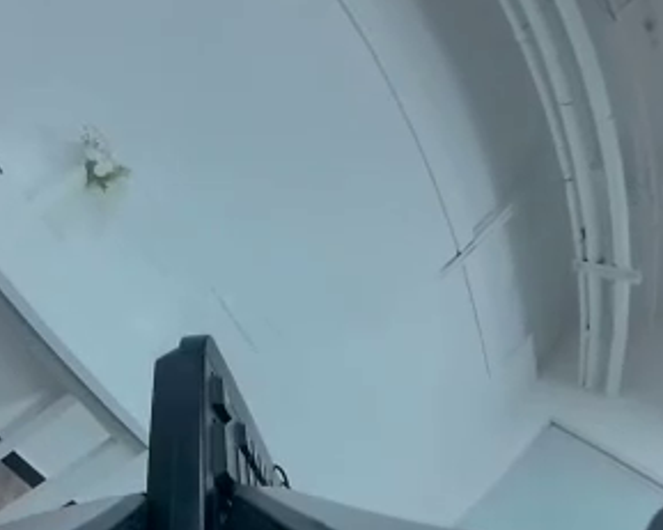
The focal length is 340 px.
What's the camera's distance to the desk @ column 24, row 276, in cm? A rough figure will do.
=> 45 cm
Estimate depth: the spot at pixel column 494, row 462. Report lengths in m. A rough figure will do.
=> 2.62 m
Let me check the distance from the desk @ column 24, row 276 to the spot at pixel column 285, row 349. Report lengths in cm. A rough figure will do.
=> 109 cm
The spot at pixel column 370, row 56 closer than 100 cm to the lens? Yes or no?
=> no
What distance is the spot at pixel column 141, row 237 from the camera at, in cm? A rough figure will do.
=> 106 cm
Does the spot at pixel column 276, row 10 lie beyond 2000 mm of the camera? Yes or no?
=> no
